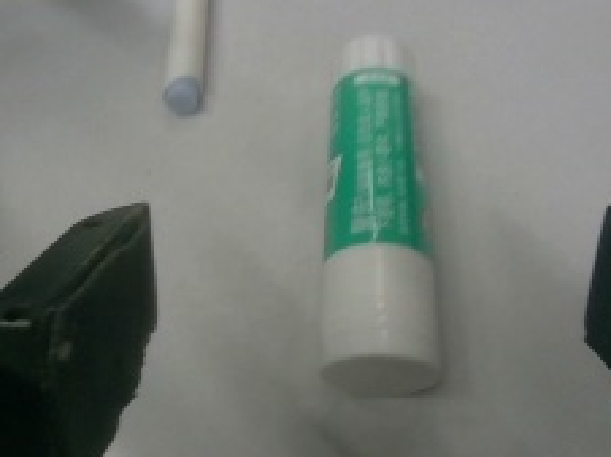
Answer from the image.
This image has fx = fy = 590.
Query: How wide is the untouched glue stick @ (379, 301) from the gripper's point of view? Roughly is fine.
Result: 2 centimeters.
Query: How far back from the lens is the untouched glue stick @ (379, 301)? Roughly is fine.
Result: 12 centimeters.
